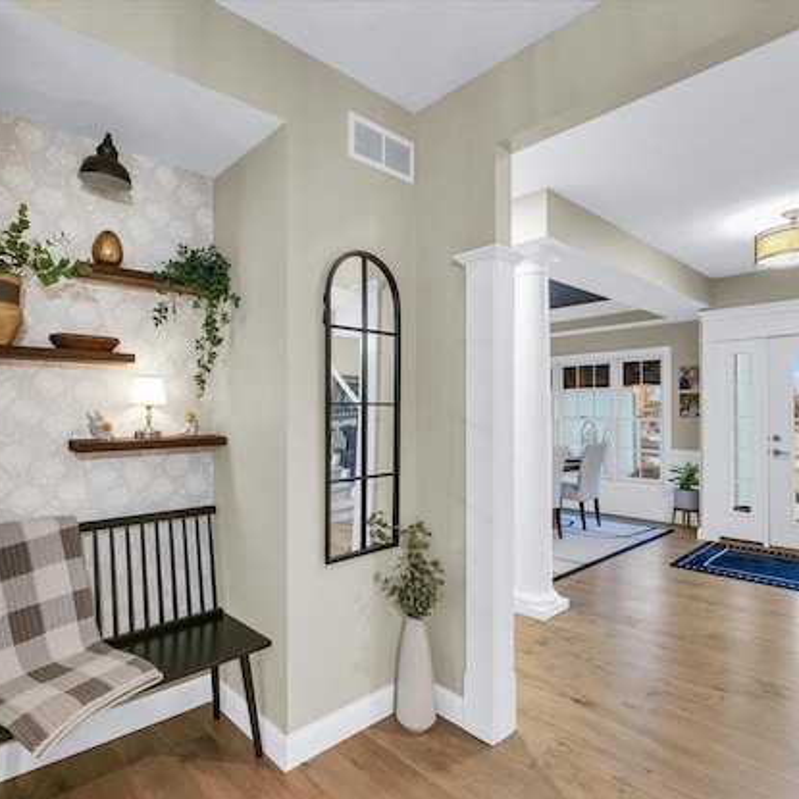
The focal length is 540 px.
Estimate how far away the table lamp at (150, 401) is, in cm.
217.4
